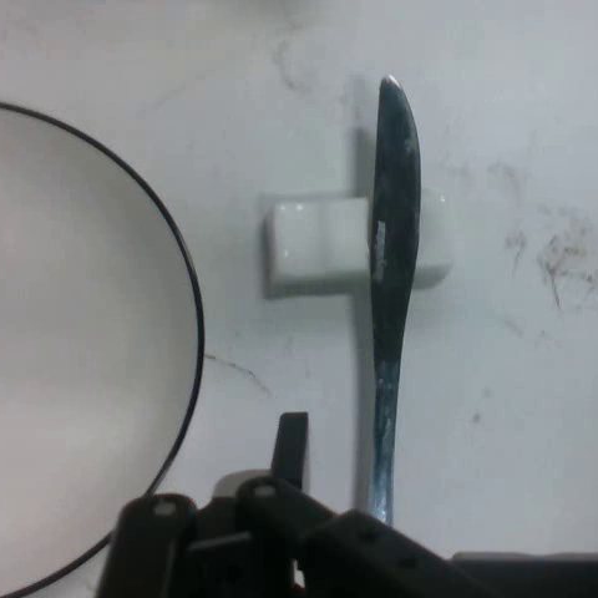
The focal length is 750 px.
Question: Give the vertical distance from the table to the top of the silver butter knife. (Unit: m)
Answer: Approximately 0.026 m

